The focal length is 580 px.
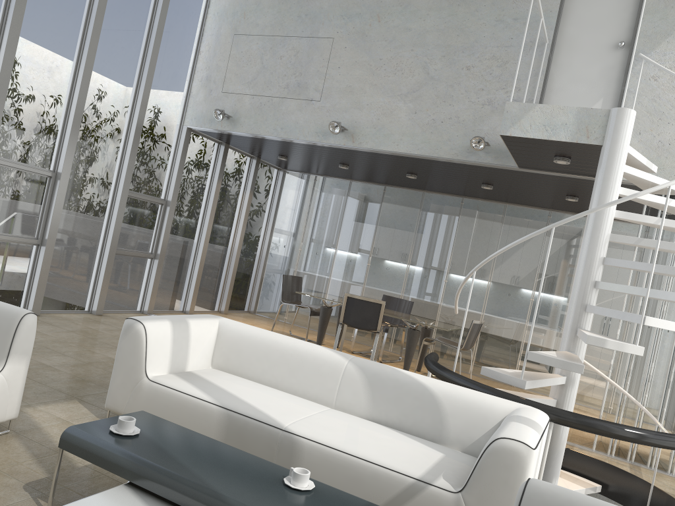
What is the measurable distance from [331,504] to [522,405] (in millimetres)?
1652

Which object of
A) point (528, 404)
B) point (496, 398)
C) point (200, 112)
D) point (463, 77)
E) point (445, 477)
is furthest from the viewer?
point (200, 112)

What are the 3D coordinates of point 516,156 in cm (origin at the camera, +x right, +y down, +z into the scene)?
(177, -96, 579)

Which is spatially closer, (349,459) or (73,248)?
(349,459)

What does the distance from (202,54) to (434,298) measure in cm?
502

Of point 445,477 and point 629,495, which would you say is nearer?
point 445,477

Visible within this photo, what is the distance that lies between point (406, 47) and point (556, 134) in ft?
8.75

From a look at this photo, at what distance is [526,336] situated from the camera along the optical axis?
867 centimetres

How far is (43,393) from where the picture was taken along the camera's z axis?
13.3ft

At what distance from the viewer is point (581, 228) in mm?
8532

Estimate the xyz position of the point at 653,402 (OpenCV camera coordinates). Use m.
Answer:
(3.17, 1.50, 5.86)

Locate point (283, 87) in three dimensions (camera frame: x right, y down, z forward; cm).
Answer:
(-70, -215, 758)

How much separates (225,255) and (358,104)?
3.85 metres

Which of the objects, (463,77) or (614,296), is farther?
(614,296)

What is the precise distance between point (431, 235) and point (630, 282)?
393 centimetres

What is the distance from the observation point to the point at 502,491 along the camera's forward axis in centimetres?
272

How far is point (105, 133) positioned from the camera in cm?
708

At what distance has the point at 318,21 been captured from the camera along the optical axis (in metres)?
7.45

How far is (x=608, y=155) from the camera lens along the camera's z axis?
15.4ft

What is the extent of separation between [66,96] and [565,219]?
5.45 m

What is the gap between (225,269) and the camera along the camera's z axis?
9.83 metres

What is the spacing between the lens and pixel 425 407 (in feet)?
11.9

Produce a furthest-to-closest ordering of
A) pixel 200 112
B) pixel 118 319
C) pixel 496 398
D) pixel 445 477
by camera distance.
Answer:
pixel 200 112
pixel 118 319
pixel 496 398
pixel 445 477
